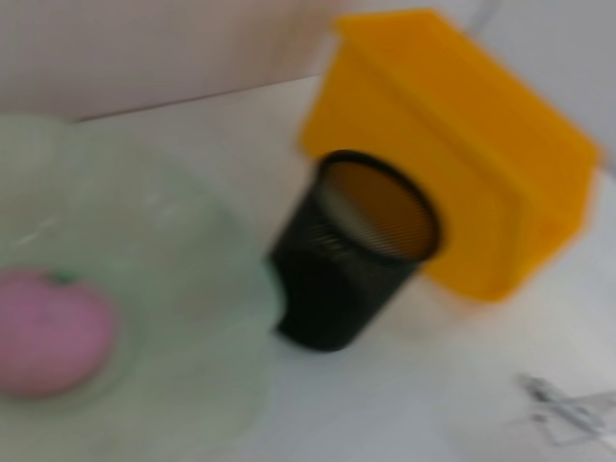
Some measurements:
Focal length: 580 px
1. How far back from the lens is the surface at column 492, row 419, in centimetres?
It's roughly 40 cm from the lens.
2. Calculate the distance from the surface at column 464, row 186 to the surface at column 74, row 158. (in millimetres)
roughly 249 mm
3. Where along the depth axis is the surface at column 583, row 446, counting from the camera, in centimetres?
The camera is 42 cm from the surface at column 583, row 446.
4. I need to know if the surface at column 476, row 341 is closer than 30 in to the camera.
Yes.
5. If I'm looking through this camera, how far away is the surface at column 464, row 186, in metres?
Somewhere near 0.40 m.
